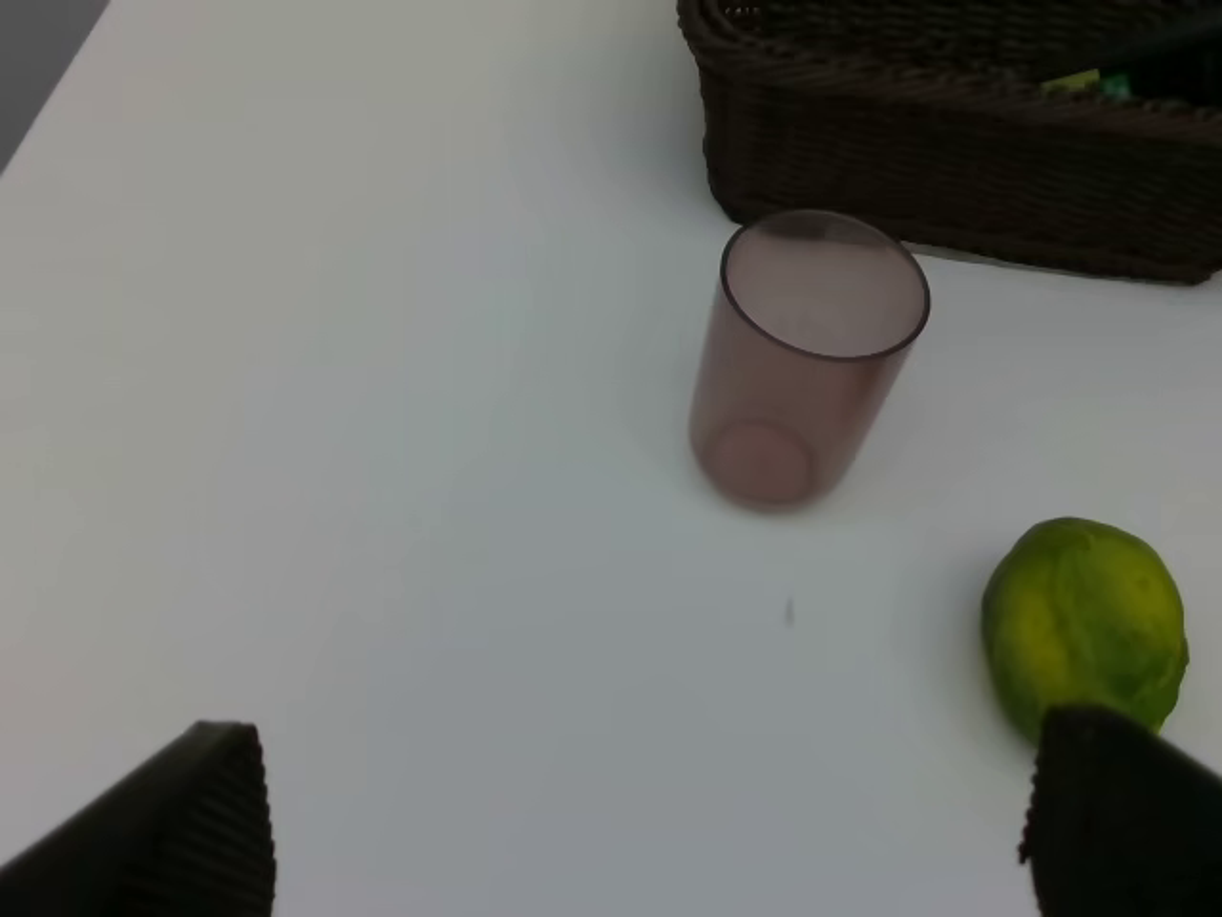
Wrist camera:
Question: In a per-half count of items, which half's total, left or right, does the mauve cup add to?
Answer: right

Question: From the camera's view, does putting your hand on the right side of the green fruit at (x=1083, y=610) and pushing move the green fruit at (x=1083, y=610) toward the mauve cup?
Answer: yes

